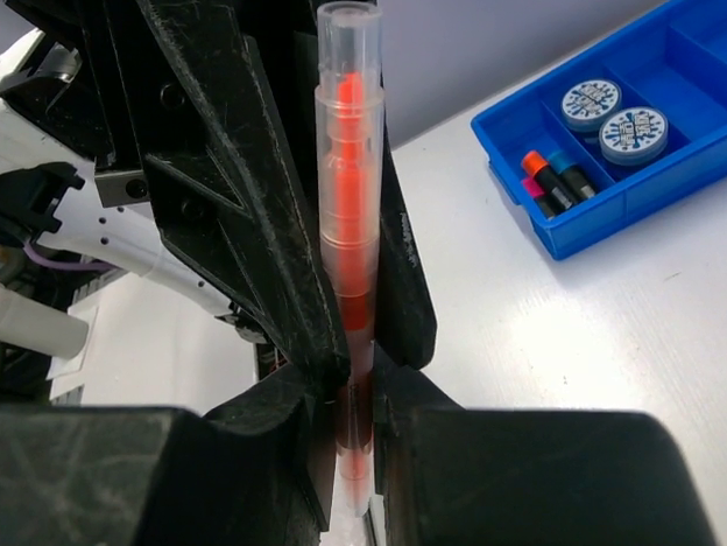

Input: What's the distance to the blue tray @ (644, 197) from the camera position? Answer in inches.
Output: Estimated at 18.1 in.
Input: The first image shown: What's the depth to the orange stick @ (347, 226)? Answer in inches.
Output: It's 3.3 in away.
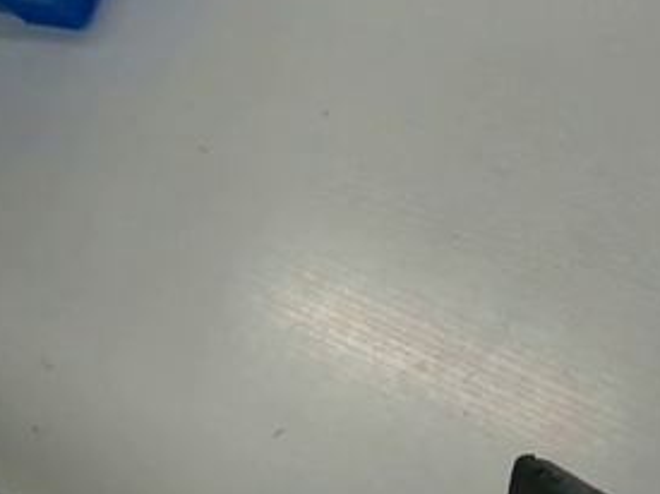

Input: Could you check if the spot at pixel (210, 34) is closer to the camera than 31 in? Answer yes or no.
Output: Yes.
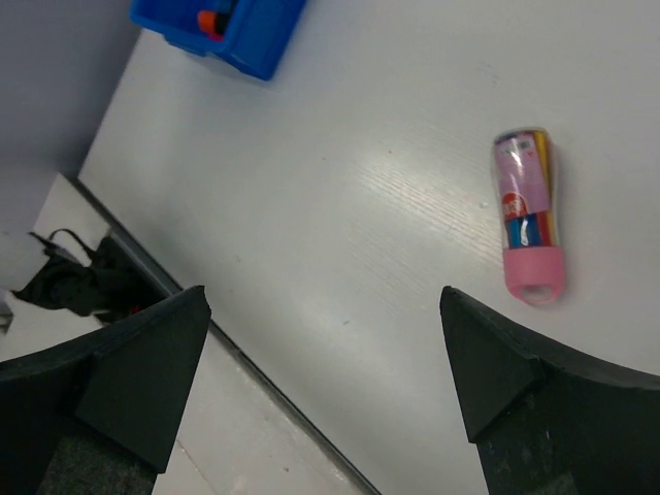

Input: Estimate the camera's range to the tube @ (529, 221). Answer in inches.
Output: Maybe 12.0 in.
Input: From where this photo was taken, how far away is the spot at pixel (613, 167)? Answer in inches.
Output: It's 12.4 in away.
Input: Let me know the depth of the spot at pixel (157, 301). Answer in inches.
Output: Maybe 21.3 in.
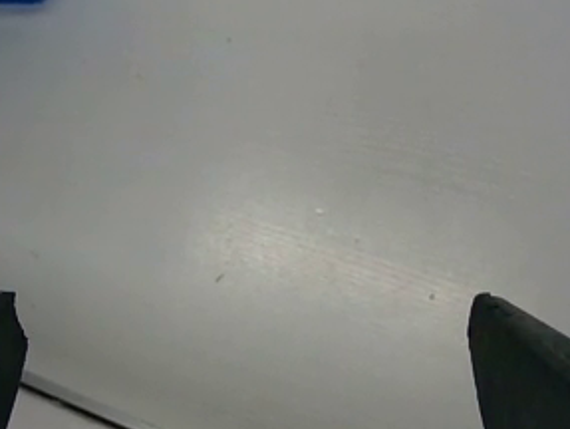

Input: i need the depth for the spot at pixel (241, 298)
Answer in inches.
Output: I'd estimate 20.6 in.
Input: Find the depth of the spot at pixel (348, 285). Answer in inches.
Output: 19.6 in.
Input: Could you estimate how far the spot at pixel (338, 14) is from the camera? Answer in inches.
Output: Looks like 21.5 in.
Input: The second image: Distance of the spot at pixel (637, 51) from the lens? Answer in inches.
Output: About 18.8 in.
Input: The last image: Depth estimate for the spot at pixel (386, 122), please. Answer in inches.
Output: Estimated at 20.2 in.
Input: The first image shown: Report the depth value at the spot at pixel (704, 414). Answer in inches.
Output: 15.5 in, roughly.
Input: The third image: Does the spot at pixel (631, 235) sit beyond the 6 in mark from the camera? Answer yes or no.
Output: Yes.
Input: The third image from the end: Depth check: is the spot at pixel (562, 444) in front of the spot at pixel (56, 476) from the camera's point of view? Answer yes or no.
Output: Yes.
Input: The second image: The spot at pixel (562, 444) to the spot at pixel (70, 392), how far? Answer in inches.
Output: Close to 11.2 in.
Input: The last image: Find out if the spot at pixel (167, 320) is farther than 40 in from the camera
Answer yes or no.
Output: No.
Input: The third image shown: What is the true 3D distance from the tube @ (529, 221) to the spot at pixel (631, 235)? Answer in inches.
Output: 3.1 in
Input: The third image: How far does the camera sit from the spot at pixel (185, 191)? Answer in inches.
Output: Approximately 21.7 in.
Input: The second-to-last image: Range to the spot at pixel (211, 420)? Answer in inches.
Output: Roughly 19.0 in from the viewpoint.
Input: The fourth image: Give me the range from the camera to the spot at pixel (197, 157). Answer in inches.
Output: About 22.2 in from the camera.
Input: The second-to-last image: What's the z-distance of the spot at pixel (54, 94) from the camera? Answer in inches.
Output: Its depth is about 25.0 in.
